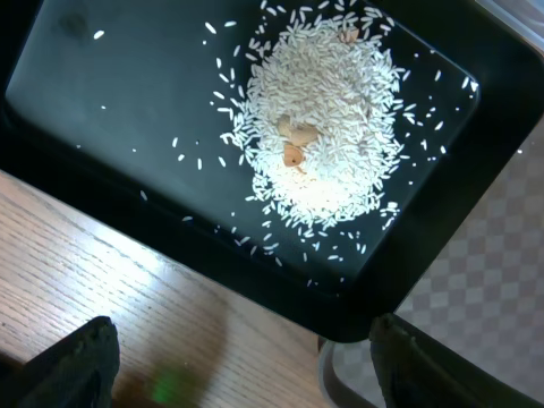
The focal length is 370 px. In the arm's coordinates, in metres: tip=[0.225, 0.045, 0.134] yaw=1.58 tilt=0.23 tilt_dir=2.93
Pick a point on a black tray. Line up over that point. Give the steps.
Black tray: at (18, 111)
Spot straight below the gripper: (229, 205)
Gap right in the picture: about -0.124 m
Gap up in the picture: about 0.056 m
Picture right, in the arm's axes = (cos(yaw), sin(yaw)) = (cos(1.58), sin(1.58)) = (-0.009, 1.000)
Picture up, in the arm's axes = (-sin(yaw), cos(yaw)) = (-1.000, -0.009)
Move = gap right * picture right + gap up * picture up = -0.124 * (-0.009, 1.000) + 0.056 * (-1.000, -0.009) = (-0.055, -0.125) m
Target = tip + move = (0.225, 0.045) + (-0.055, -0.125) = (0.170, -0.080) m
Length of the move = sqrt((-0.055)^2 + (-0.125)^2) = 0.137 m
Already lined up (within 0.02 m)? 0.137 >= 0.02, so no
